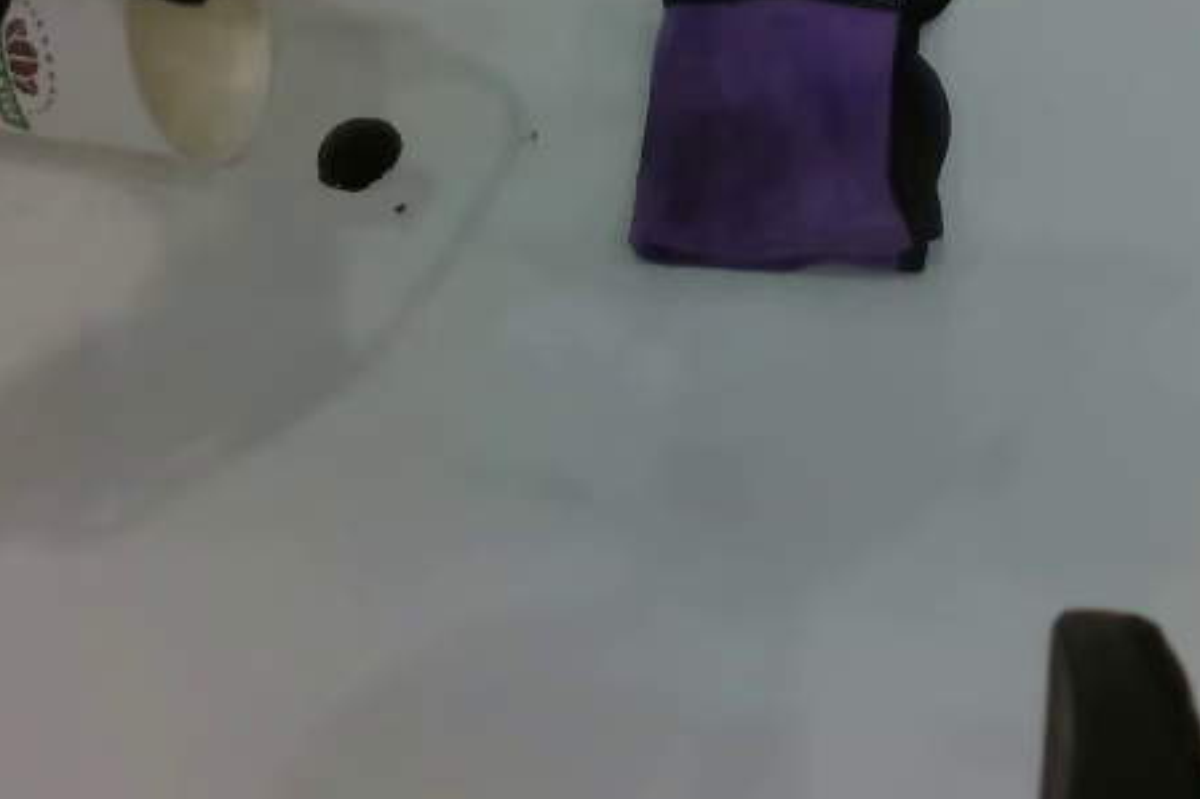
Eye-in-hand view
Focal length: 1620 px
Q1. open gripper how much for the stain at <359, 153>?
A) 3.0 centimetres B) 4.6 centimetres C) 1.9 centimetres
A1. A

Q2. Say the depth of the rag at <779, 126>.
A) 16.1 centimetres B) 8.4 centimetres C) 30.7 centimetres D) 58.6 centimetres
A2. D

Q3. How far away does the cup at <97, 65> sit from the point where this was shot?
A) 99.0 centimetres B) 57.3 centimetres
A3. B

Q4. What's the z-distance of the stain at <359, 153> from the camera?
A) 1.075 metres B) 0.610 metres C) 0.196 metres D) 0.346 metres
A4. B

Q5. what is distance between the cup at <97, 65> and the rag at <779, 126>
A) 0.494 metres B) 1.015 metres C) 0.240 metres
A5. C

